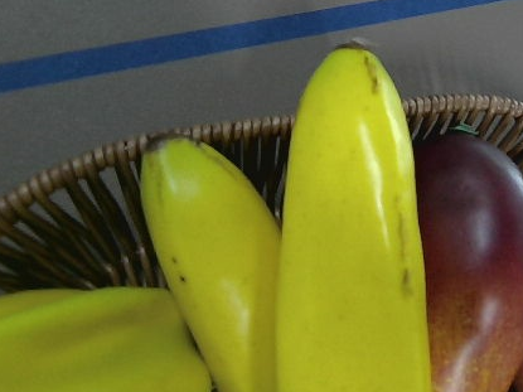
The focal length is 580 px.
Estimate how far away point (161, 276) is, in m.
0.20
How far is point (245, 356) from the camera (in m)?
0.16
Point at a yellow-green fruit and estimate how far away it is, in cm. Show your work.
Location: (353, 359)
Opposite edges: (282, 235), (419, 235)
Span in pixels = 419 − 282 = 137 px
True span ≈ 3.7 cm
Depth = focal length × true span / span in pixels = 580 × 3.7 / 137 = 15.7 cm
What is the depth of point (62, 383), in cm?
13.9
